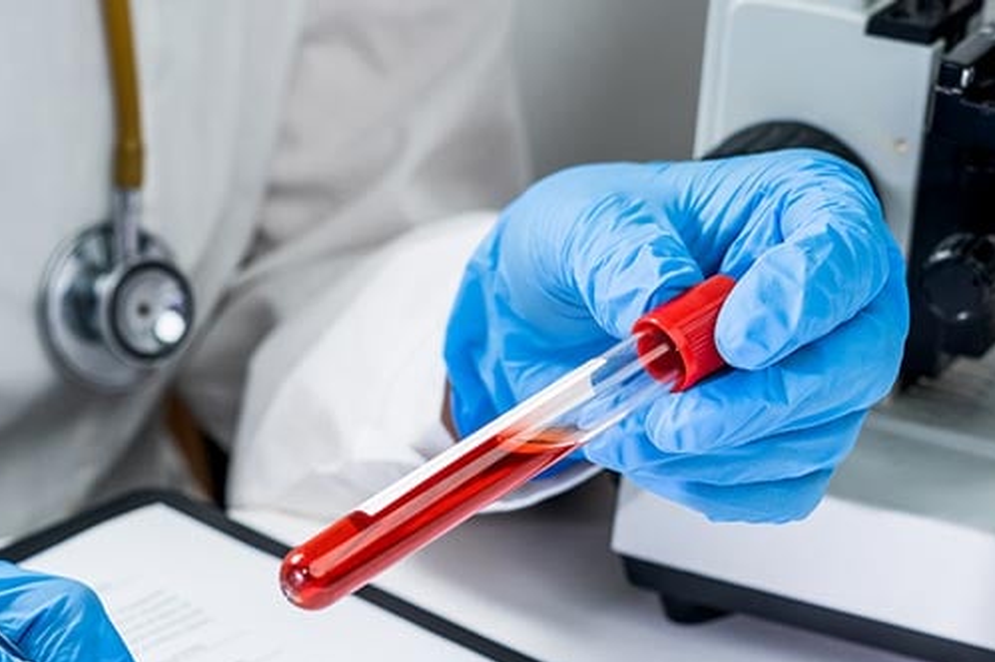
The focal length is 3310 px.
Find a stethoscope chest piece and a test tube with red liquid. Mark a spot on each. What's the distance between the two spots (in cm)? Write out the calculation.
Stethoscope chest piece: pixel (114, 308), depth ≈ 85.1 cm
Test tube with red liquid: pixel (511, 451), depth ≈ 65.0 cm
Offset across the image ≈ 9.8 cm
Depth offset = 85.1 − 65.0 = 20.1 cm
Straight-line distance = √(offset across the image² + depth offset²) = √(9.8² + 20.1²) = 22.4 cm
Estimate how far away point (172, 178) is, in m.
0.882
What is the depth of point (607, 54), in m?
1.024
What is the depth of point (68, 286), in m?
0.862
